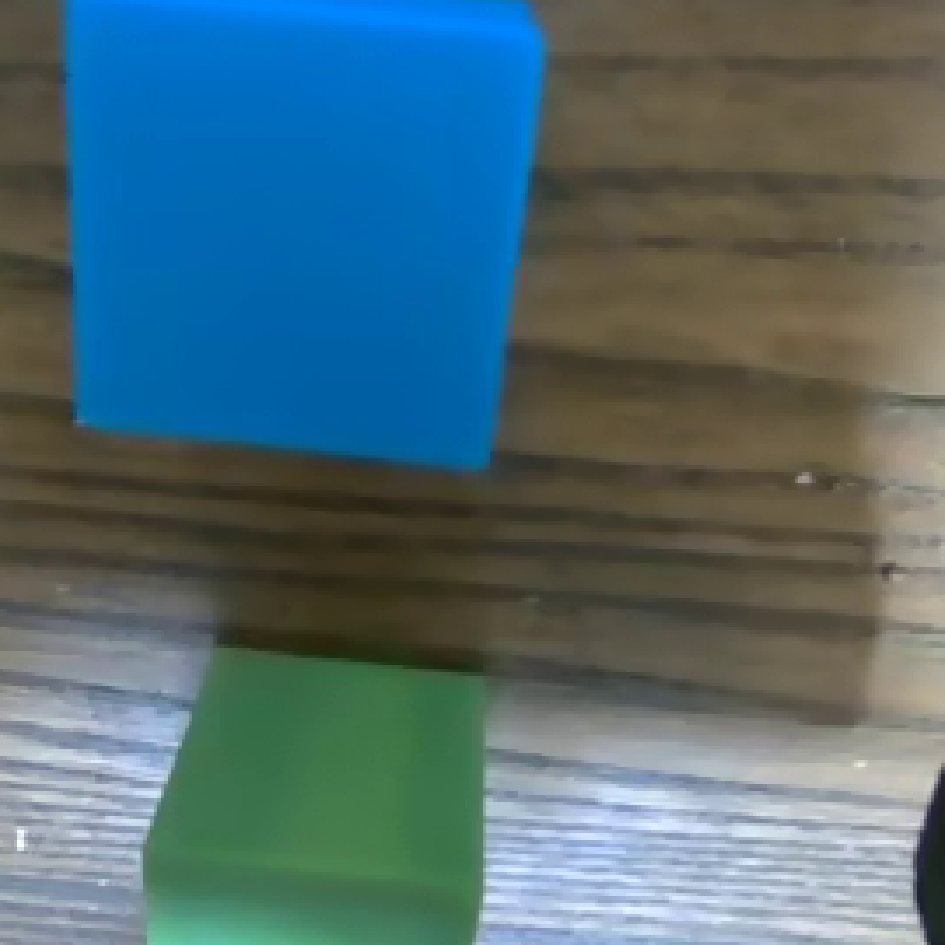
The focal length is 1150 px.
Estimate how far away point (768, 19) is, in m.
0.085
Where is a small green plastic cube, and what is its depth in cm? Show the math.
Pixel: (323, 852)
Edge pixels: (145, 864), (484, 864)
Apparent span = 484 - 145 = 339 px
Real span: about 2.6 cm
Distance = focal length * real span / apparent span = 1150 * 2.6 / 339 = 8.8 cm
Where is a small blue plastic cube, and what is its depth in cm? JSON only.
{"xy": [302, 211], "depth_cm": 6.6}
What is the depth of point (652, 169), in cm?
8.9
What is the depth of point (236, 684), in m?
0.105
